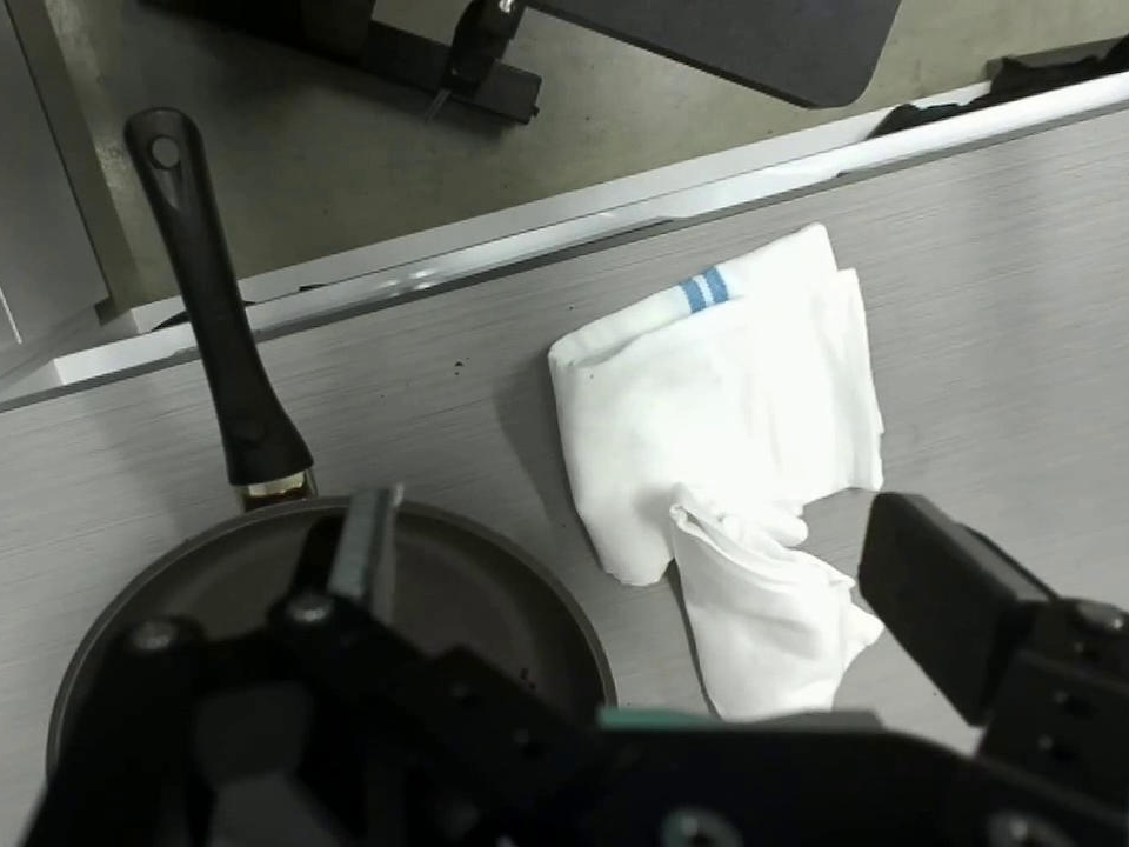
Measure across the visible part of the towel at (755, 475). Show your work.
Real size: about 19.3 cm
Opposite edges: (576, 506), (879, 455)
Apparent size = sqrt((879 - 576)^2 + (506 - 455)^2) = 307 px
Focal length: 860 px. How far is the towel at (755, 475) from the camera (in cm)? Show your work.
Distance from the camera = focal length * real size / apparent size = 860 * 19.3 / 307 = 54.1 cm
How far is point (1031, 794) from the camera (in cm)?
7.6
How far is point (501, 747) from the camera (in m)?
0.083
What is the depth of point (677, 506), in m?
0.502
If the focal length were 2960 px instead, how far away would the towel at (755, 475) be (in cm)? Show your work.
Distance from the camera = focal length * real size / apparent size = 2960 * 19.3 / 307 = 186.1 cm
